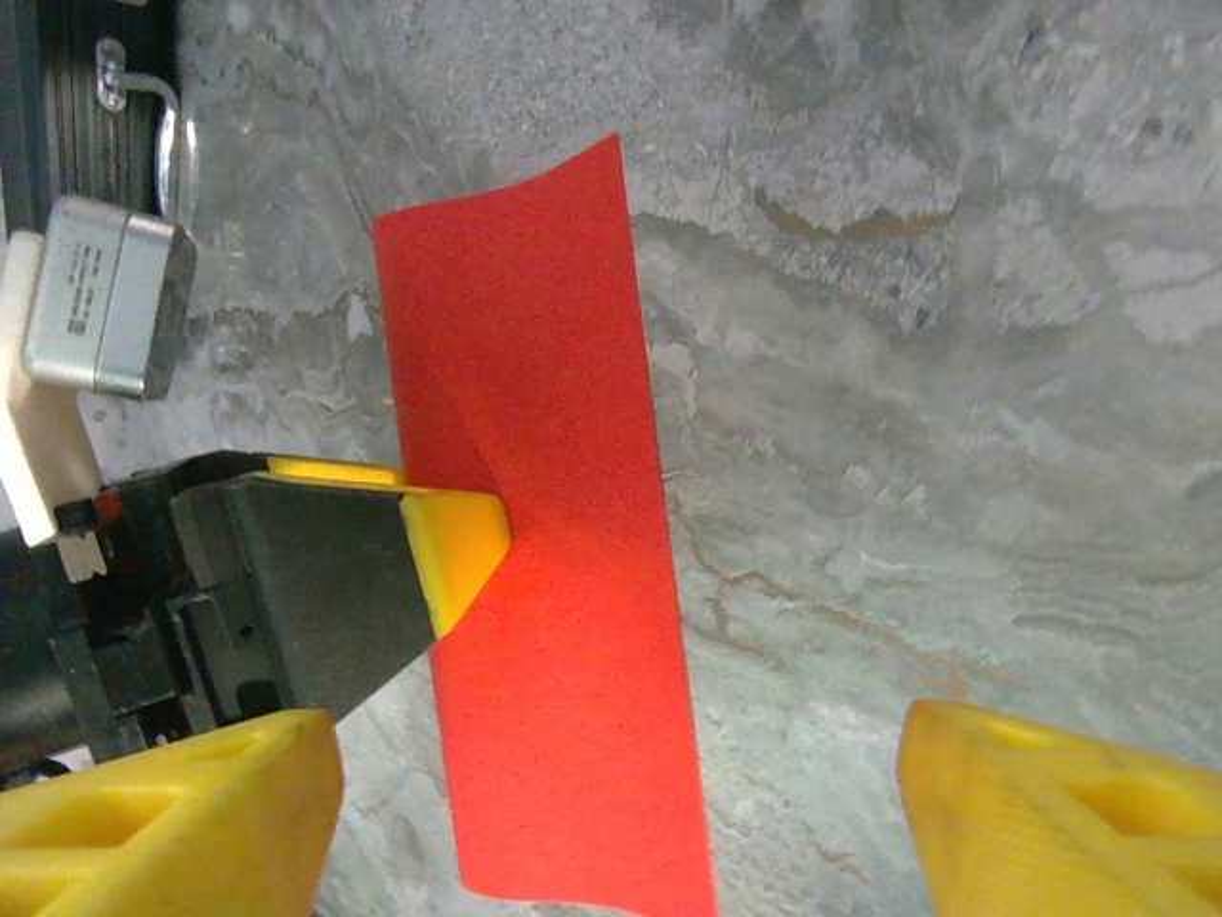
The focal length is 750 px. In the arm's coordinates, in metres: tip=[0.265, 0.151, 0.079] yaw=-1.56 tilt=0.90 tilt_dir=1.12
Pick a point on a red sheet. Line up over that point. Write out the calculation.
Red sheet: pixel (520, 371)
Where the gripper would land: (887, 625)
Error right in the picture ~ -0.110 m
Error up in the picture ~ 0.050 m
Picture right, in the arm's axes = (cos(yaw), sin(yaw)) = (cos(-1.56), sin(-1.56)) = (0.011, -1.000)
Picture up, in the arm's axes = (-sin(yaw), cos(yaw)) = (1.000, 0.011)
Move = error right * picture right + error up * picture up = -0.110 * (0.011, -1.000) + 0.050 * (1.000, 0.011) = (0.049, 0.111) m
Target = tip + move = (0.265, 0.151) + (0.049, 0.111) = (0.314, 0.262) m
Distance to move = sqrt(0.049**2 + 0.111**2) = 0.121 m
Already lined up (within 0.02 m)? 0.121 >= 0.02, so no
